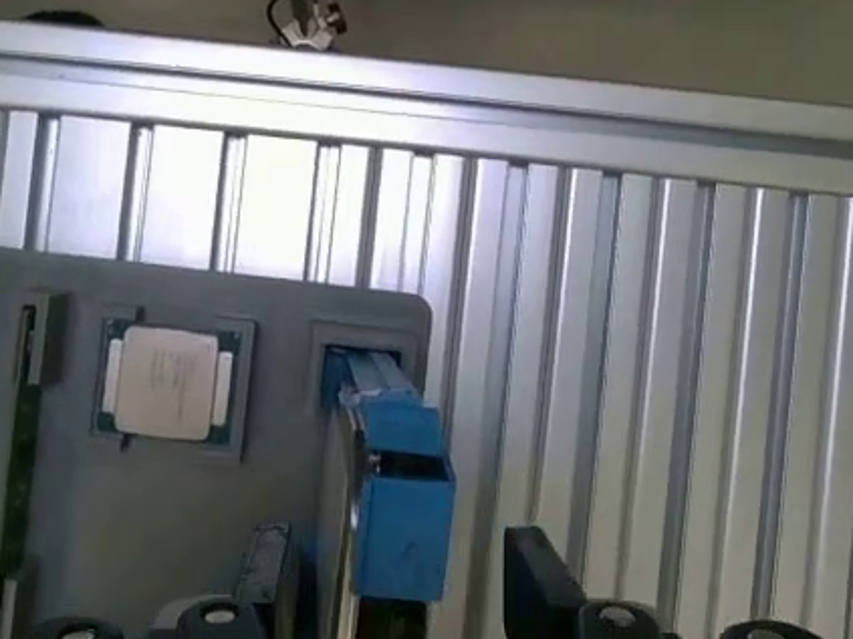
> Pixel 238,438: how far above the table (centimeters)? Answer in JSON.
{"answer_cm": 1.7}
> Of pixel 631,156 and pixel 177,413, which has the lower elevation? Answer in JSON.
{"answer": "pixel 631,156"}
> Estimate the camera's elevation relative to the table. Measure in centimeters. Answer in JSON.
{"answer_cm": 32.9}
